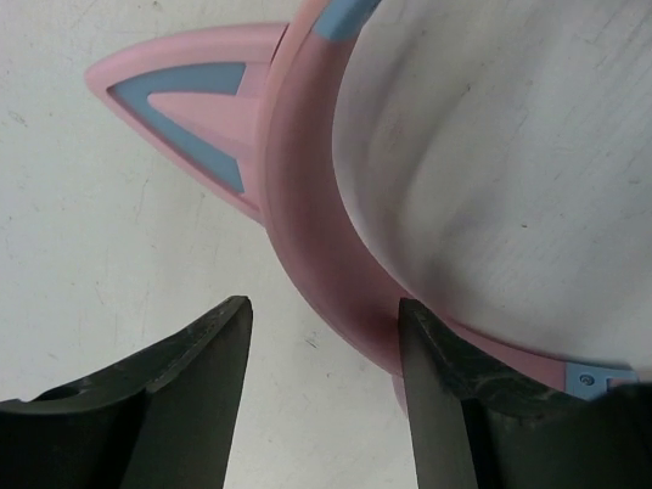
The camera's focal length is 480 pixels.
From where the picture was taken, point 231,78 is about 12.1 cm away.
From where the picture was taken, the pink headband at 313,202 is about 13.0 cm away.
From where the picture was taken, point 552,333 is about 16.3 cm away.
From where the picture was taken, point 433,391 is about 9.4 cm away.
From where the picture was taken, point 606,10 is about 10.9 cm away.
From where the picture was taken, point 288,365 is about 22.4 cm away.
